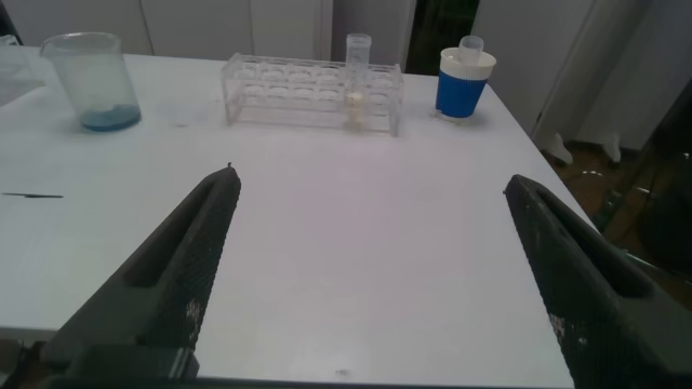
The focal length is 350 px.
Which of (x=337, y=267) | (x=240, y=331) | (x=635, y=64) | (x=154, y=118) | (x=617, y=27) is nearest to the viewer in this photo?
(x=240, y=331)

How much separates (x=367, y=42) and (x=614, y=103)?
183.5 centimetres

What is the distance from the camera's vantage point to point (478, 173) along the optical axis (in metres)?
0.429

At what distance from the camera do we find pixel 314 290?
0.290 meters

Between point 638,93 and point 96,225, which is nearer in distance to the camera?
point 96,225

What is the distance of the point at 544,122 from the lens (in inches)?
62.73

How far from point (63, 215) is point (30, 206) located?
3.9 cm

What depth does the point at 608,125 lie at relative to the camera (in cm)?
177.2

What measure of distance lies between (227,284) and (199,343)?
0.051m

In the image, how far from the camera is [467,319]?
278 mm

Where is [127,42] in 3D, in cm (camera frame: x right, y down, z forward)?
(-82.8, -59.6, 132.9)

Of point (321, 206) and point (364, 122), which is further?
point (364, 122)

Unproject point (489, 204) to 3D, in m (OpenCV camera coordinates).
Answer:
(0.160, 0.007, 0.385)

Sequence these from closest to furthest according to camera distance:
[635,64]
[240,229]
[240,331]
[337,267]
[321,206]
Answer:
[240,331] → [337,267] → [240,229] → [321,206] → [635,64]

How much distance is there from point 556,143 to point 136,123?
183.3 cm

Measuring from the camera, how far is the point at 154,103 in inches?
20.61

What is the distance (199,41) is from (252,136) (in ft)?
3.662

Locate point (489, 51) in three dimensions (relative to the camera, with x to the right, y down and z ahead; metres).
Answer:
(0.616, -0.621, 1.472)

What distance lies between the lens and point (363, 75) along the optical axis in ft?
1.527

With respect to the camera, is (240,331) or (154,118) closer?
(240,331)

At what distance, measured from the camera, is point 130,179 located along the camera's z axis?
382mm

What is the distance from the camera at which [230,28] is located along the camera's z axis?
1.317m

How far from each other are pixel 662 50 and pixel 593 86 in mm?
274
